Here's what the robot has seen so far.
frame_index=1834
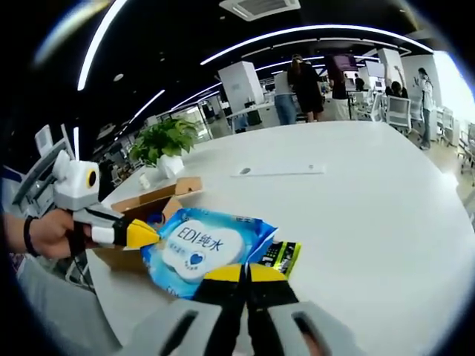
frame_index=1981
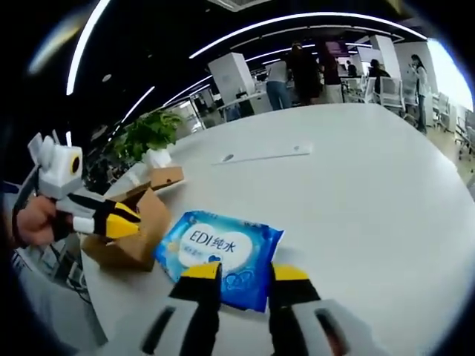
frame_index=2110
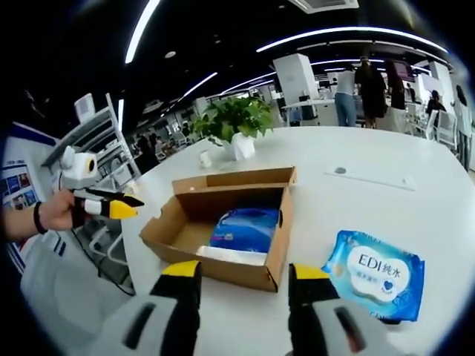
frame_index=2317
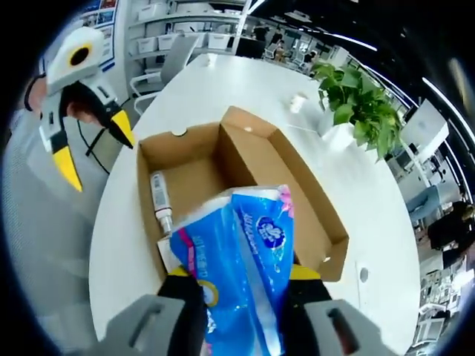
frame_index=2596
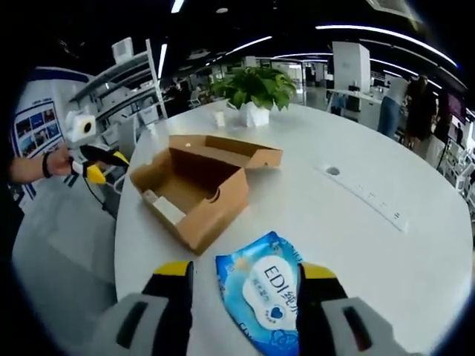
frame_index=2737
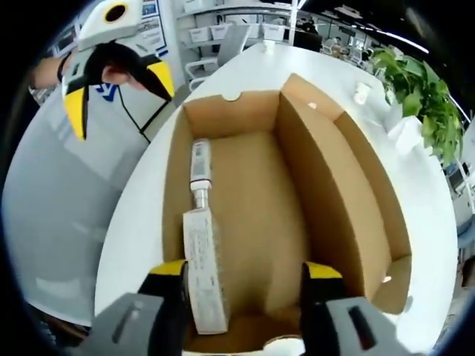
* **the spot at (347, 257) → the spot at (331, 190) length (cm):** 6.7
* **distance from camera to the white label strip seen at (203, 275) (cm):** 10.7
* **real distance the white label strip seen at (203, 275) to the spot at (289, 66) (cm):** 76.2
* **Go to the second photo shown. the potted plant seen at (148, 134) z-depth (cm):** 59.0
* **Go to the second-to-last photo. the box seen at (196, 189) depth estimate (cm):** 38.7
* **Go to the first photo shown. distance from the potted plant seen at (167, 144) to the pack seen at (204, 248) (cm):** 65.5
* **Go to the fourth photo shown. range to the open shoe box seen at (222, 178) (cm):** 30.7
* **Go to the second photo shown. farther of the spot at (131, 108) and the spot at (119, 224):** spot at (131, 108)
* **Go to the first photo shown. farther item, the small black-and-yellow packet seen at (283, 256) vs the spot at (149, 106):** spot at (149, 106)
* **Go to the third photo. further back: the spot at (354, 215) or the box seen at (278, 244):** spot at (354, 215)
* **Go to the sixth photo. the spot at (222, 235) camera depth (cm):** 18.8
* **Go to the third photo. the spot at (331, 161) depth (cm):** 46.4
